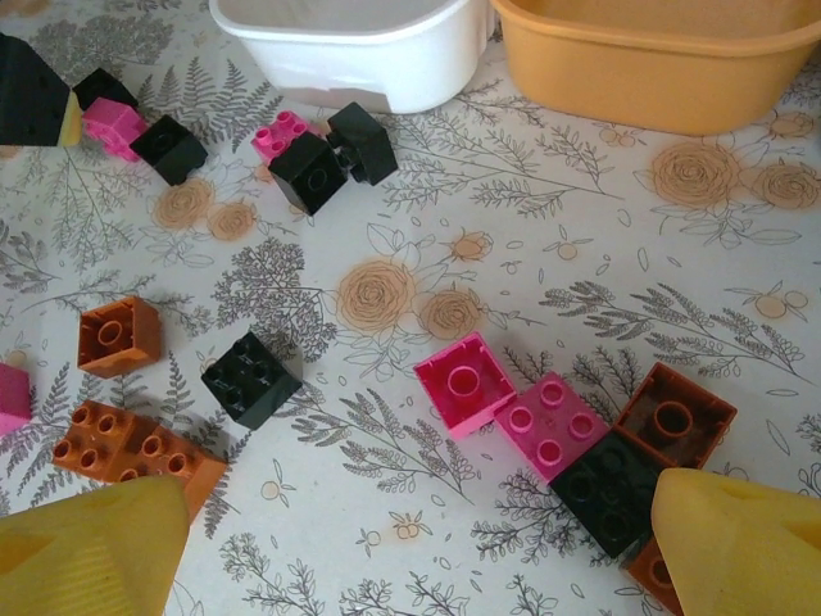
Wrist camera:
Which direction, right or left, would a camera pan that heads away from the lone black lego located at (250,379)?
right
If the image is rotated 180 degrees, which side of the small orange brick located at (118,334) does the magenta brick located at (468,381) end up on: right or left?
left
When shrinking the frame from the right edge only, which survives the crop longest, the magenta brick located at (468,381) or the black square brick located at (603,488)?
the magenta brick
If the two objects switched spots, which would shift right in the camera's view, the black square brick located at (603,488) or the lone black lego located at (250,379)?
the lone black lego
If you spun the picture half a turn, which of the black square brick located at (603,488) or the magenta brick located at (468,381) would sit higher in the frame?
the black square brick
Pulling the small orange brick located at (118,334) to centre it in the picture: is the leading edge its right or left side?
right
